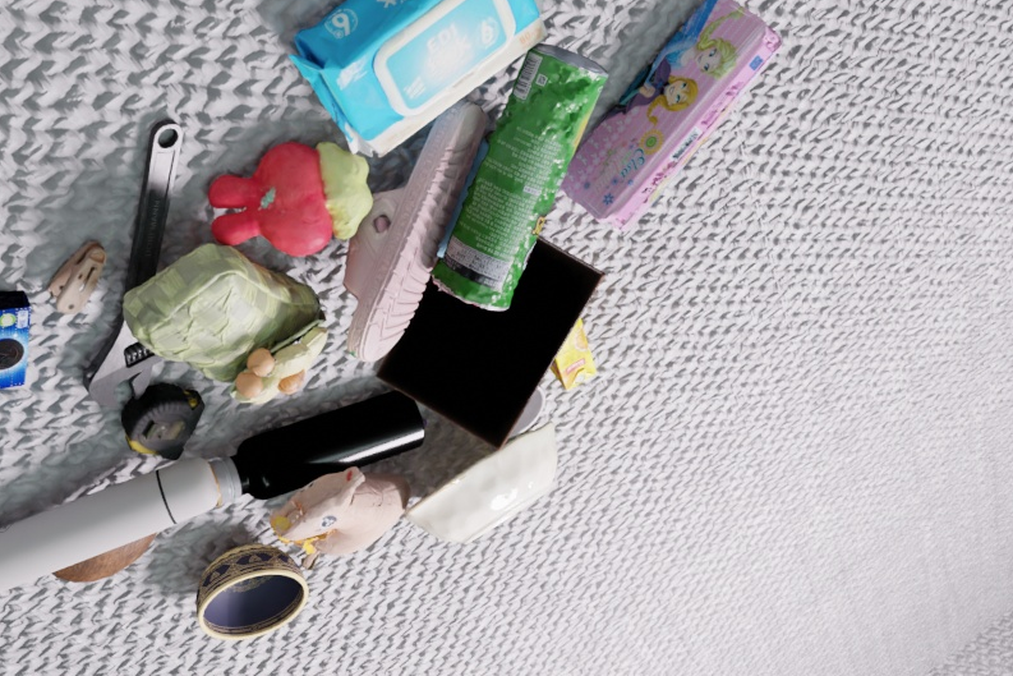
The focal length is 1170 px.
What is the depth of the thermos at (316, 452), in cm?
112.6
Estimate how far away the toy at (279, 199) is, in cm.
94.1
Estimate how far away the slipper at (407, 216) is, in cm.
99.7
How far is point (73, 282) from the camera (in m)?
0.895
